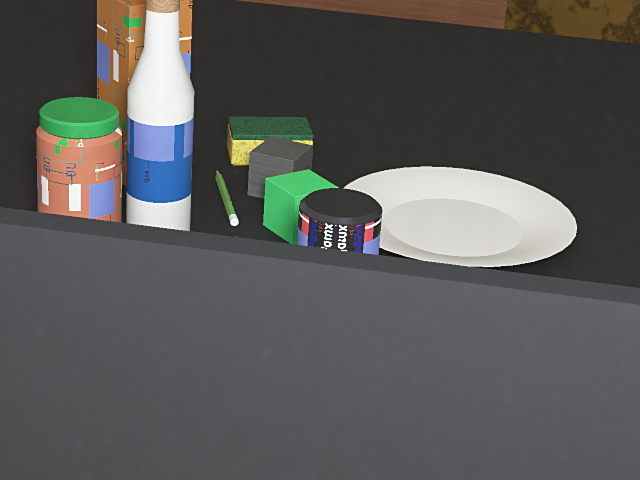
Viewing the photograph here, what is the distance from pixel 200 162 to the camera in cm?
152.1

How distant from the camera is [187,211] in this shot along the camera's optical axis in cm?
134.6

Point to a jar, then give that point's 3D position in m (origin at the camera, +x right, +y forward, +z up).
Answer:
(79, 159), at (-0.205, 1.238, 0.069)

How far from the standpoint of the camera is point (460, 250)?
53.44 inches

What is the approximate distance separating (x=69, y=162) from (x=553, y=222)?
1.557 ft

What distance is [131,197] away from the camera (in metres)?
1.332

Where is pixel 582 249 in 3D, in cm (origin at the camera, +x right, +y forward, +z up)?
(25.1, 138.7, -0.9)

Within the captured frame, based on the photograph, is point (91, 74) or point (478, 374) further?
point (91, 74)

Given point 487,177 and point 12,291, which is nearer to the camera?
point 12,291

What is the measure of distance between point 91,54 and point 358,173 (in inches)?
18.53

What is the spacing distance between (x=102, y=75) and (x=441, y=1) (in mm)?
1666

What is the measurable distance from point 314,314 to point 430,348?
0.213 feet

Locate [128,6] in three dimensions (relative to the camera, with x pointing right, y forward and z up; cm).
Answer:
(-18.1, 137.0, 22.1)

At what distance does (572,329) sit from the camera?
76.1 cm

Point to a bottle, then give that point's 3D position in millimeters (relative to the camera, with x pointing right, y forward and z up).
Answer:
[160, 126], at (-142, 1290, 101)

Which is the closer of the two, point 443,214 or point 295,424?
point 295,424

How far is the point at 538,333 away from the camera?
0.765m

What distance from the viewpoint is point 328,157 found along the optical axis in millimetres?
1558

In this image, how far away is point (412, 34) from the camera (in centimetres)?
198.8
